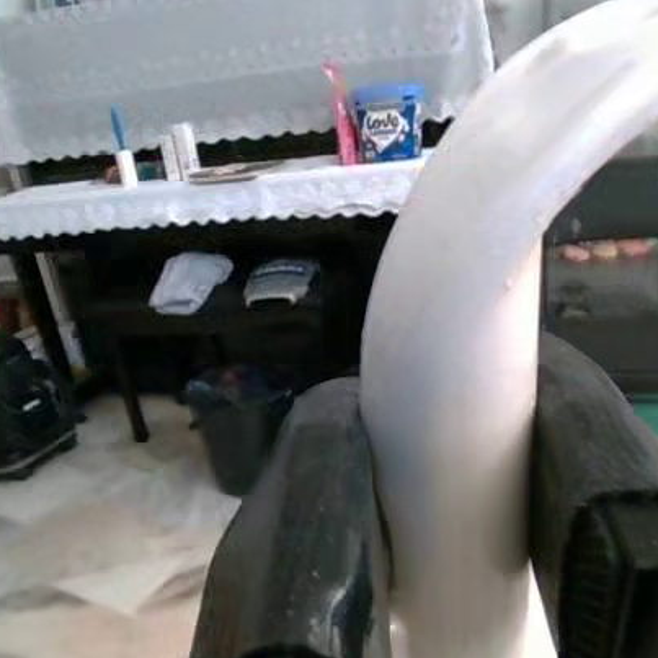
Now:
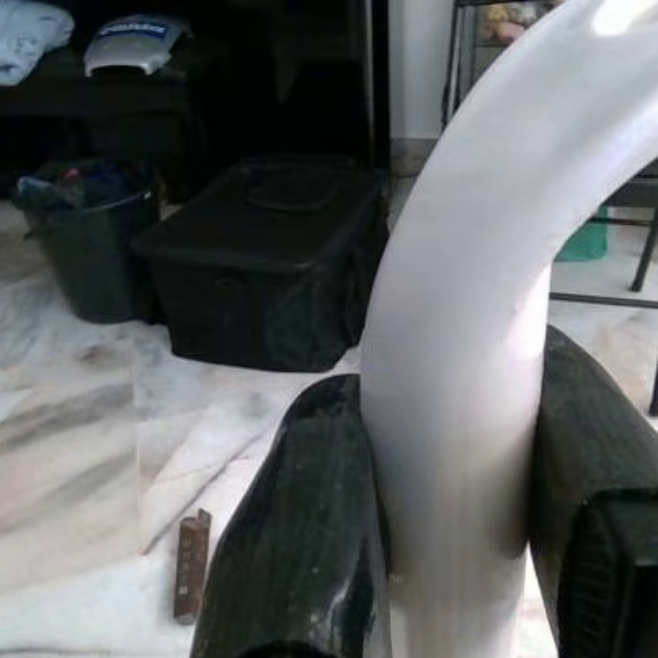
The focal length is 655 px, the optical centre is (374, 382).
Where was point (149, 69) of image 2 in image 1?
[293, 299]
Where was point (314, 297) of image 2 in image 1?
hidden
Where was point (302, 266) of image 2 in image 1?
hidden
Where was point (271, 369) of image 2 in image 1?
hidden
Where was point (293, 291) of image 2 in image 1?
hidden
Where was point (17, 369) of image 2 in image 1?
[177, 535]
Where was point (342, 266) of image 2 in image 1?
hidden
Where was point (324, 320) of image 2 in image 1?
hidden
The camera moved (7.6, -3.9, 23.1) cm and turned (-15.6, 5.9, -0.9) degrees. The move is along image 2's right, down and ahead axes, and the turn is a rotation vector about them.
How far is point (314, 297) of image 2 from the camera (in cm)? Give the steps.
In image 1: hidden, so can't triangulate
Depth ≈ 111.3 cm
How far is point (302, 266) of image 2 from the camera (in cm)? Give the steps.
In image 1: hidden, so can't triangulate
Depth ≈ 106.5 cm
